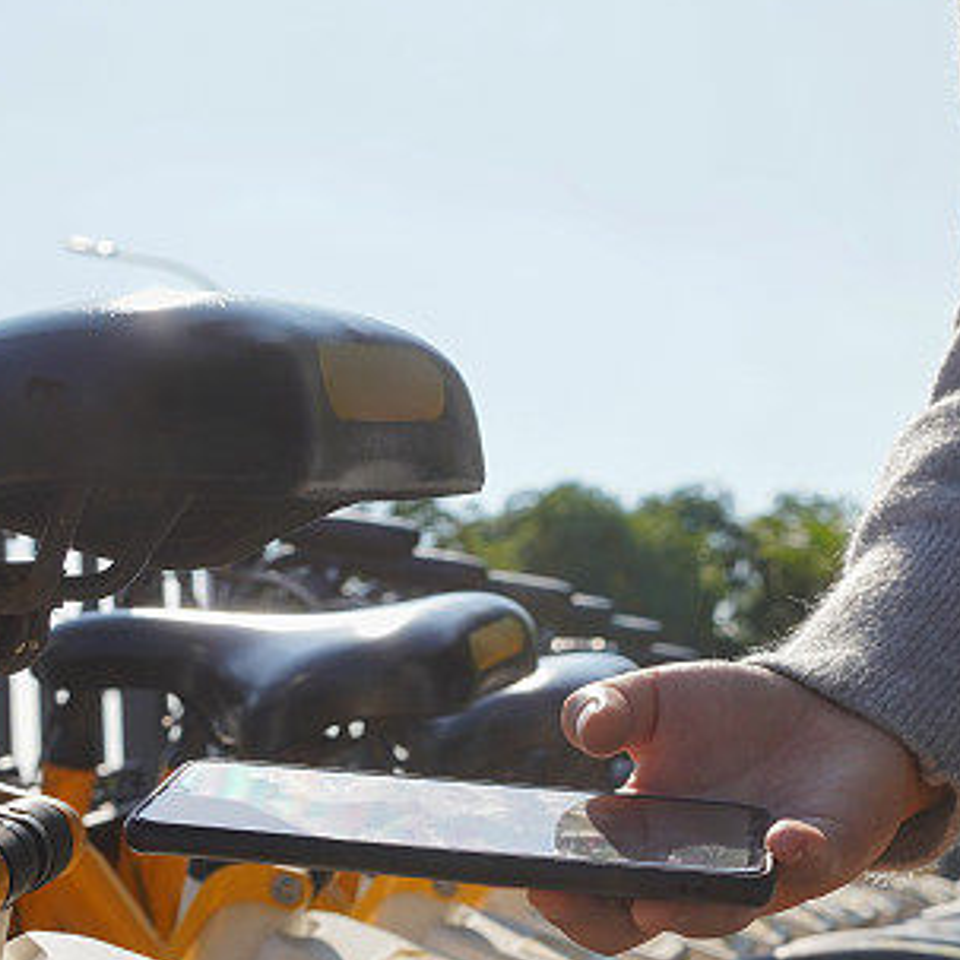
Need depth of the smartphone at (460, 831) from the camera. Round it.
About 74 cm
What's the range from the camera to the spot at (87, 334)? Round it.
About 76 cm
What's the range from the camera to the spot at (942, 460)? Round it.
About 89 cm
Range to the spot at (49, 391)? Round it.
About 76 cm
